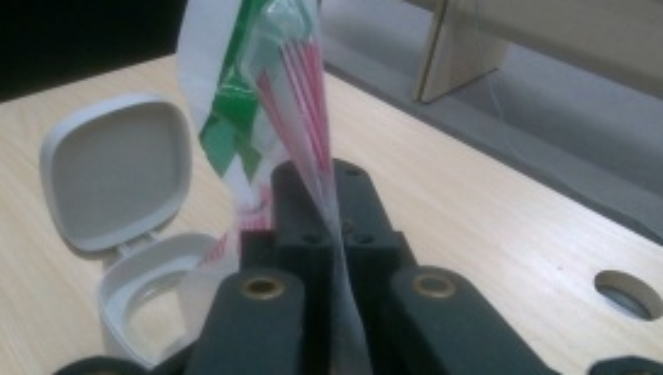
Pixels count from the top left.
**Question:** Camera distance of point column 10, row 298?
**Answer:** 0.342 meters

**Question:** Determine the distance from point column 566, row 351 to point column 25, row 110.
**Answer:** 0.528 meters

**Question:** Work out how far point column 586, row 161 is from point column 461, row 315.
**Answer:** 2.107 meters

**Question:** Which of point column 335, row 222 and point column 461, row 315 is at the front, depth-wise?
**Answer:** point column 461, row 315

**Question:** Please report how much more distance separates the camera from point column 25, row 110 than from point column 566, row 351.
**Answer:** 0.118 meters

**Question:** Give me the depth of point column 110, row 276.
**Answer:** 0.243 meters

